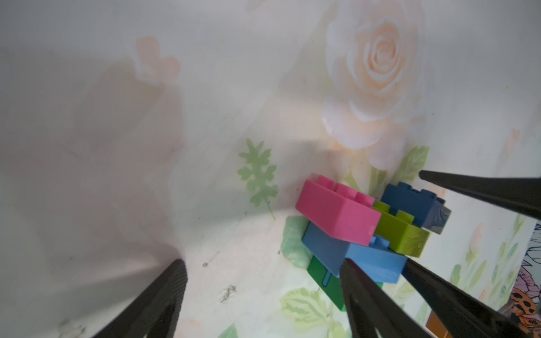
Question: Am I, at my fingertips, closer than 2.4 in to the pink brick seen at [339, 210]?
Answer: yes

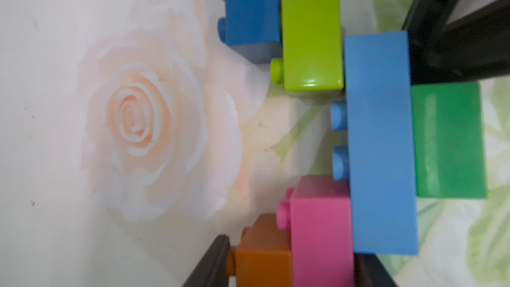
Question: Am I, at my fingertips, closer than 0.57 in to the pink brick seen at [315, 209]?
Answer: no

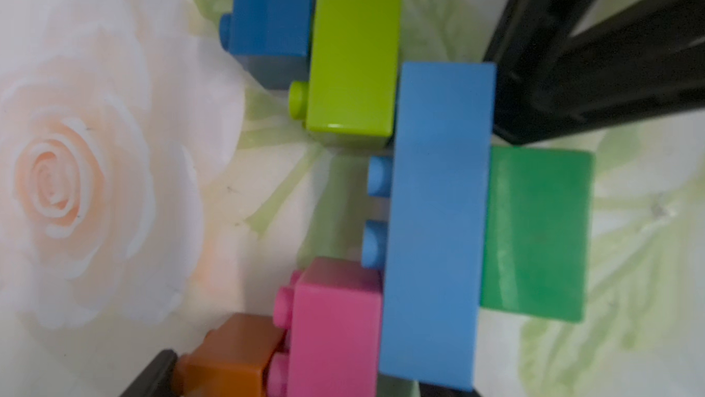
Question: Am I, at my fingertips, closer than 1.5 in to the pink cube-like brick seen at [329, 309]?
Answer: yes

